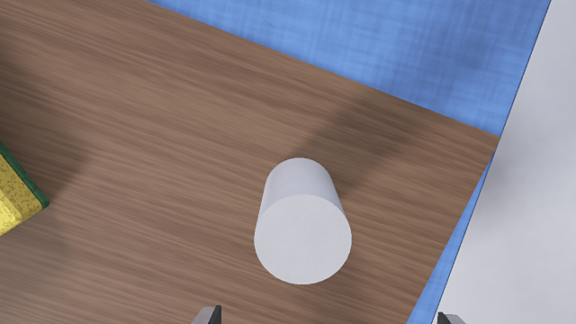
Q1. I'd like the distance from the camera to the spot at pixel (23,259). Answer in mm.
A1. Approx. 233 millimetres

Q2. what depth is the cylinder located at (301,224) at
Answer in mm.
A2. Approx. 155 millimetres

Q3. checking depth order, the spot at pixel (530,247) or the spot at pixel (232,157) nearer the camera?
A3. The spot at pixel (232,157)

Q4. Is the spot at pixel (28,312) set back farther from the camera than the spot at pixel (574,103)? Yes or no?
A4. No

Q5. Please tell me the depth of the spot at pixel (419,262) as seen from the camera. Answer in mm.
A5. Approx. 232 millimetres

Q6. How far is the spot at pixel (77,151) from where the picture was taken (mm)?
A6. Approx. 217 millimetres

